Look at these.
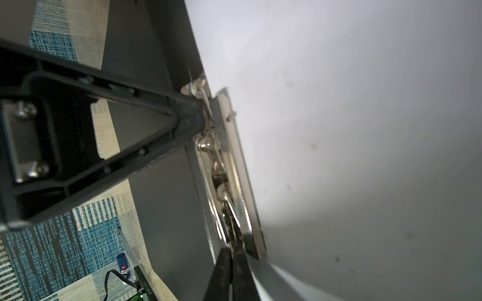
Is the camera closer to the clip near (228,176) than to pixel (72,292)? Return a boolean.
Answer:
True
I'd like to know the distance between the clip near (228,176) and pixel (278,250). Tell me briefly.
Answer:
Estimated: 4 cm.
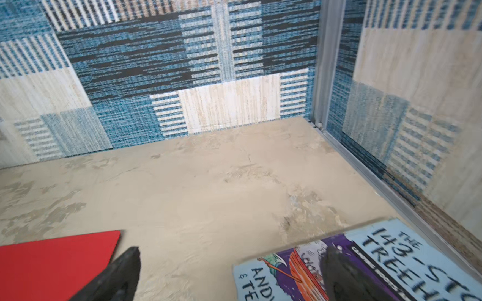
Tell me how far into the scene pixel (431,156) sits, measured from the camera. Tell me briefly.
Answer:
Close to 26 cm.
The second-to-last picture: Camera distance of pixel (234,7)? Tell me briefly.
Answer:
6 cm.
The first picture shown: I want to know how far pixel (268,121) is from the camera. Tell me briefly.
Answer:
Close to 7 cm.
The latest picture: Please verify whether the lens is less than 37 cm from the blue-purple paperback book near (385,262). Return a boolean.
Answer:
True
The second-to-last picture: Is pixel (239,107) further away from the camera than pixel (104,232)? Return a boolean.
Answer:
False
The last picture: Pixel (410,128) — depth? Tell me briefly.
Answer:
Maybe 29 cm.
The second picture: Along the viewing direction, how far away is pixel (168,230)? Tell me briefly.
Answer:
Roughly 26 cm.
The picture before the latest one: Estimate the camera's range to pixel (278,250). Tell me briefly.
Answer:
9 cm from the camera.
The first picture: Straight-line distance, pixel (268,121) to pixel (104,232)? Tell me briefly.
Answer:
roughly 75 cm
